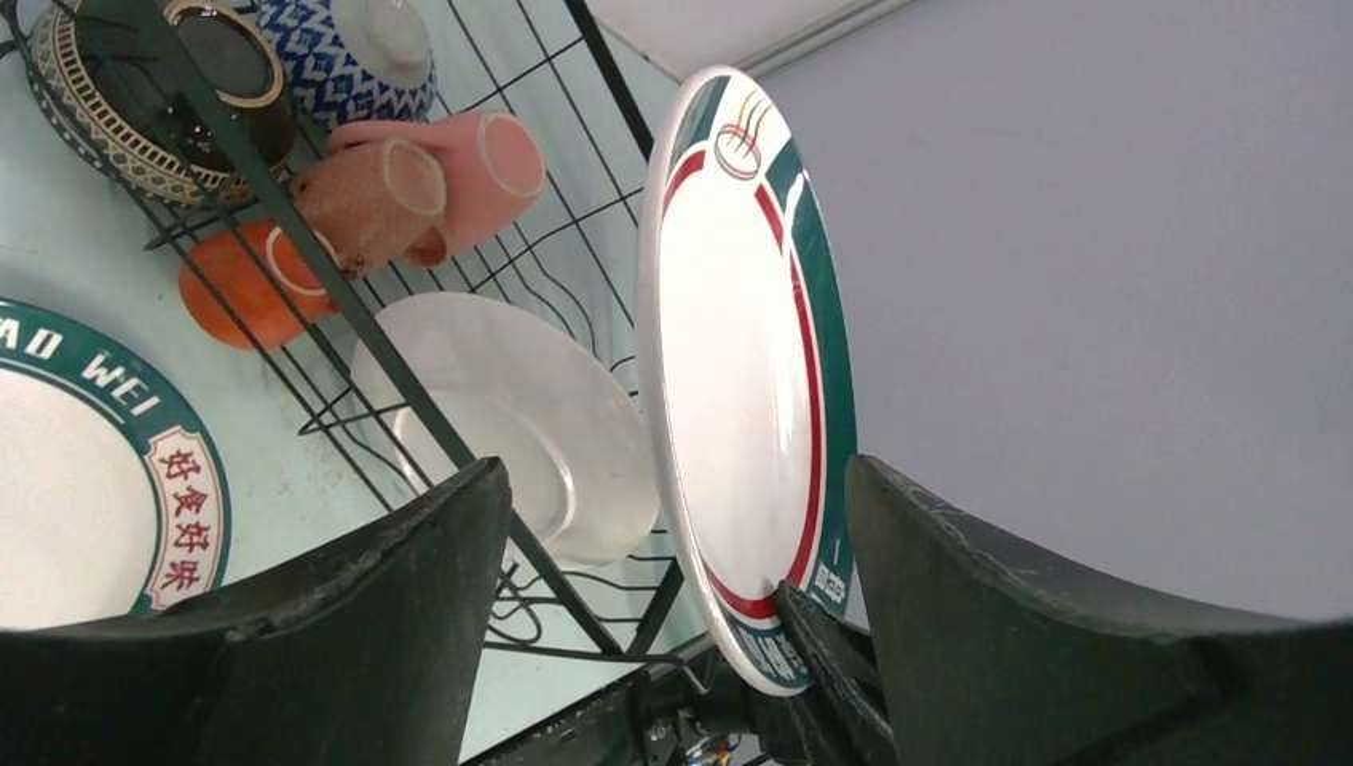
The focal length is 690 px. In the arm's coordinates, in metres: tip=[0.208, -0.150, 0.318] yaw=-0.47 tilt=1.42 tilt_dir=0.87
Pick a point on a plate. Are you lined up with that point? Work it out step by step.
Plate: at (744, 358)
Where the gripper would land if it went straight down: (118, 576)
Error right in the image ≈ 0.075 m
Error up in the image ≈ 0.060 m
Image right, in the arm's axes = (cos(yaw), sin(yaw)) = (cos(-0.47), sin(-0.47)) = (0.892, -0.453)
Image up, in the arm's axes = (-sin(yaw), cos(yaw)) = (0.453, 0.892)
Move = error right × image right + error up × image up = 0.075 × (0.892, -0.453) + 0.060 × (0.453, 0.892) = (0.094, 0.020) m
Goal = tip + move = (0.208, -0.150) + (0.094, 0.020) = (0.302, -0.130) m
Length of the move = √(0.094² + 0.020²) = 0.096 m
Lined up (within 0.02 m)? 0.096 ≥ 0.02, so no
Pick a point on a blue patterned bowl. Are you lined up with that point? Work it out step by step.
Blue patterned bowl: at (350, 43)
Where the gripper would land if it went straight down: (118, 576)
Error right in the image ≈ 0.014 m
Error up in the image ≈ 0.309 m
Image right, in the arm's axes = (cos(yaw), sin(yaw)) = (cos(-0.47), sin(-0.47)) = (0.892, -0.453)
Image up, in the arm's axes = (-sin(yaw), cos(yaw)) = (0.453, 0.892)
Move = error right × image right + error up × image up = 0.014 × (0.892, -0.453) + 0.309 × (0.453, 0.892) = (0.152, 0.269) m
Goal = tip + move = (0.208, -0.150) + (0.152, 0.269) = (0.360, 0.119) m
Length of the move = √(0.152² + 0.269²) = 0.309 m
Lined up (within 0.02 m)? 0.309 ≥ 0.02, so no
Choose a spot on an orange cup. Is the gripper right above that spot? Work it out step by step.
Orange cup: at (217, 256)
Where the gripper would land if it went straight down: (118, 576)
Error right in the image ≈ -0.013 m, after correcting for the viewing angle (in raw pixels, the point is right of the landing spot)
Error up in the image ≈ 0.146 m
Image right, in the arm's axes = (cos(yaw), sin(yaw)) = (cos(-0.47), sin(-0.47)) = (0.892, -0.453)
Image up, in the arm's axes = (-sin(yaw), cos(yaw)) = (0.453, 0.892)
Move = error right × image right + error up × image up = -0.013 × (0.892, -0.453) + 0.146 × (0.453, 0.892) = (0.055, 0.136) m
Goal = tip + move = (0.208, -0.150) + (0.055, 0.136) = (0.263, -0.014) m
Length of the move = √(0.055² + 0.136²) = 0.147 m
Lined up (within 0.02 m)? 0.147 ≥ 0.02, so no
